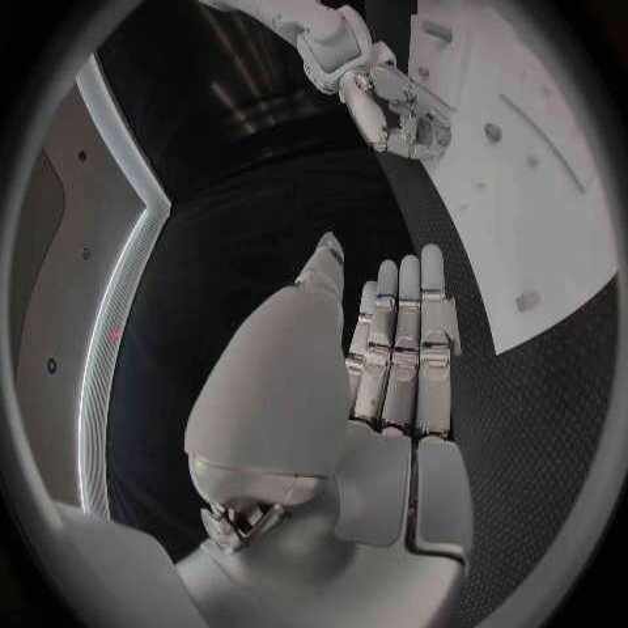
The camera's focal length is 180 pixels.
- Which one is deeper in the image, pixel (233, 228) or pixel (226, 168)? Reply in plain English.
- Pixel (226, 168) is the more distant one.
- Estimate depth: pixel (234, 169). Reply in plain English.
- Close to 1.267 m.
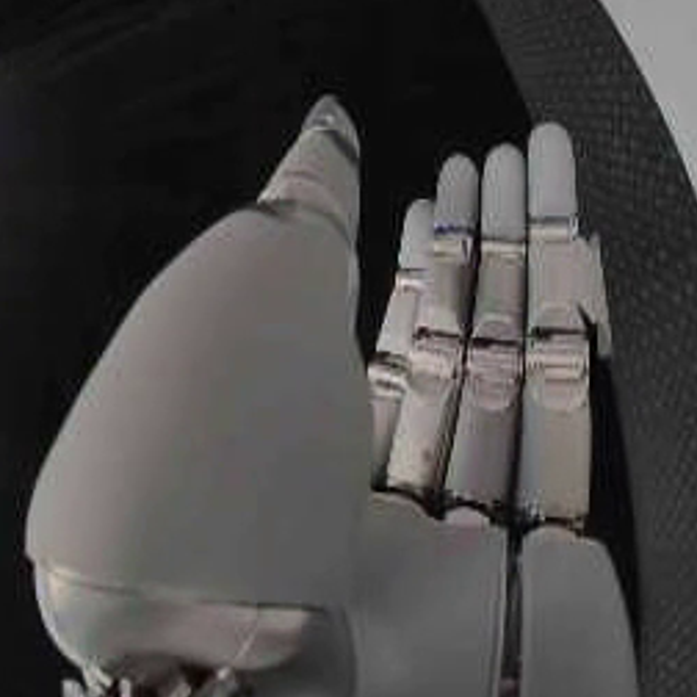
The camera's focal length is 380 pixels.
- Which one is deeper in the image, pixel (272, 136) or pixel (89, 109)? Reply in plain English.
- Pixel (89, 109) is the more distant one.
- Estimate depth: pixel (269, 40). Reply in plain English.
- Close to 0.798 m.
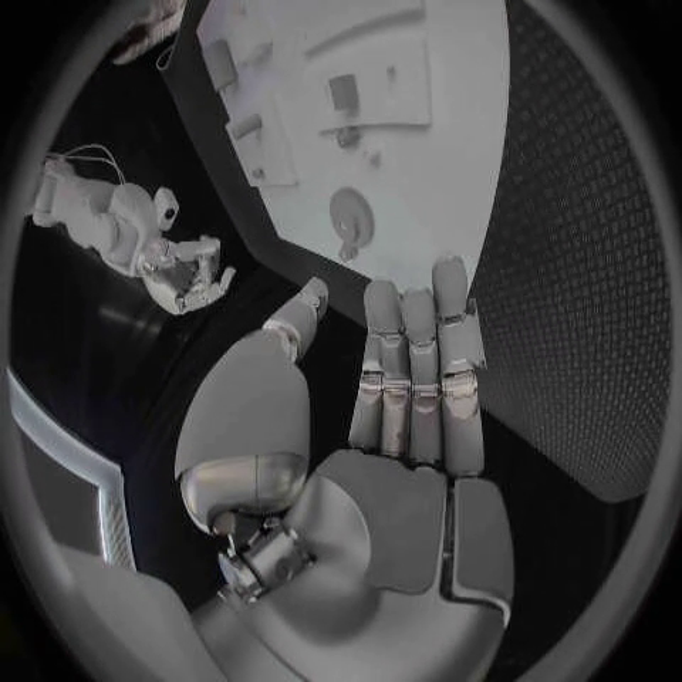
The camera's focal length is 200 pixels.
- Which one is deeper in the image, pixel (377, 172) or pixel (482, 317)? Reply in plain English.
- Pixel (482, 317) is the more distant one.
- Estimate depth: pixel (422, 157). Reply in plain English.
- Close to 0.118 m.
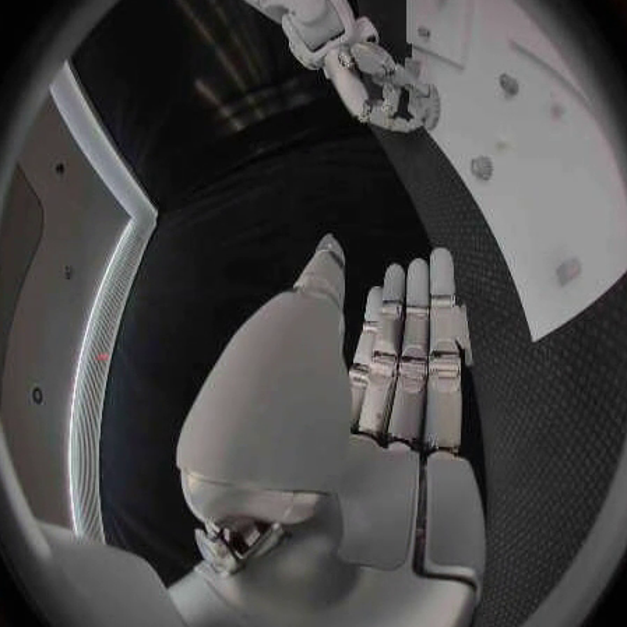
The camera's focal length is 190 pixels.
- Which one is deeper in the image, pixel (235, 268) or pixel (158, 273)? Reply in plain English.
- Pixel (158, 273) is the more distant one.
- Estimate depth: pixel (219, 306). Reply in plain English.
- Close to 0.831 m.
